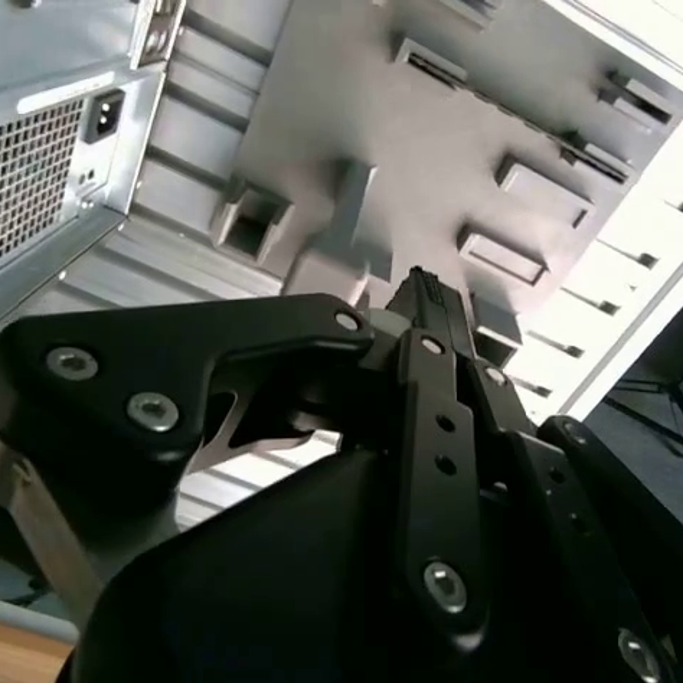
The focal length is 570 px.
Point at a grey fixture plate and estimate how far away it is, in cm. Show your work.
Location: (337, 101)
Edge pixels: (252, 115), (639, 172)
Span in the image = sqrt((639 - 252)**2 + (172 - 115)**2) = 391 px
Real span ~ 22.0 cm
Depth = focal length * real span / span in the image = 570 * 22.0 / 391 = 32.1 cm
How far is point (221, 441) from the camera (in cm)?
10.0
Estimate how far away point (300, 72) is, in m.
0.313
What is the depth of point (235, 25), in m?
0.307
